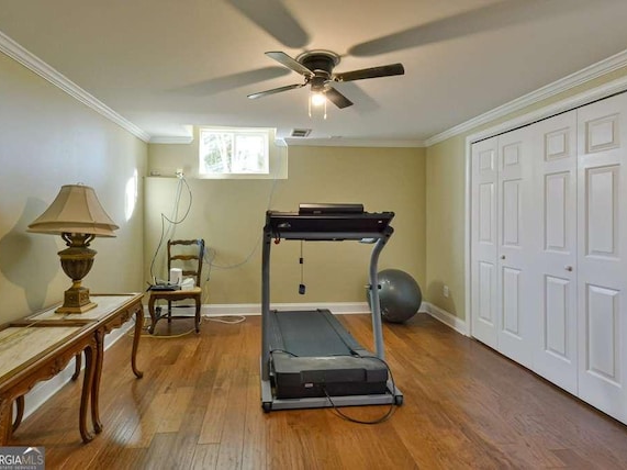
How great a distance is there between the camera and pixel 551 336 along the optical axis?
2843 millimetres

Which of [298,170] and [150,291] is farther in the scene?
[298,170]

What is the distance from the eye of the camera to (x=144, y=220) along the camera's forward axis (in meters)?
4.74

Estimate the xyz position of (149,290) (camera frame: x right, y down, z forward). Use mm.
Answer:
(-1708, 580, 4058)

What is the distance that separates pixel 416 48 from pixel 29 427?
125 inches

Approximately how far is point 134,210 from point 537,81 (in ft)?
13.6

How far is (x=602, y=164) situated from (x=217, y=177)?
155 inches

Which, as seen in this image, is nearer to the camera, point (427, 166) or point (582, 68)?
point (582, 68)

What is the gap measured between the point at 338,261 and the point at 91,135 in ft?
10.0

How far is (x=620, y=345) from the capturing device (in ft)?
7.46

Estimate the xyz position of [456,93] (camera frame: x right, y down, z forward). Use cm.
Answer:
(116, -114, 305)

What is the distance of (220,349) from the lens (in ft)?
11.9

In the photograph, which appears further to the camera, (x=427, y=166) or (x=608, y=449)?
(x=427, y=166)

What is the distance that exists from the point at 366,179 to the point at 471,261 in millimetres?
1761

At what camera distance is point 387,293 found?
4349 millimetres

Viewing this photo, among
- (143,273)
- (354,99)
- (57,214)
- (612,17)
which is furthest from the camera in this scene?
(143,273)

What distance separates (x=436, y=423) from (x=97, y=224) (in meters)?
2.39

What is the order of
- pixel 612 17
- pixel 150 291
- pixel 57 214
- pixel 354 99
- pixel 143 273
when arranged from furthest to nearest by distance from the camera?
1. pixel 143 273
2. pixel 150 291
3. pixel 354 99
4. pixel 57 214
5. pixel 612 17

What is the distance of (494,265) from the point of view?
3.57 metres

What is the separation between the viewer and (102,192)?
3.52 meters

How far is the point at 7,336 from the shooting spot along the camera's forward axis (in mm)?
1960

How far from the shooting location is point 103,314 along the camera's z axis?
7.56ft

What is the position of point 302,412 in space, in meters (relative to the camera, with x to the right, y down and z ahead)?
(-0.07, 1.14, 2.46)
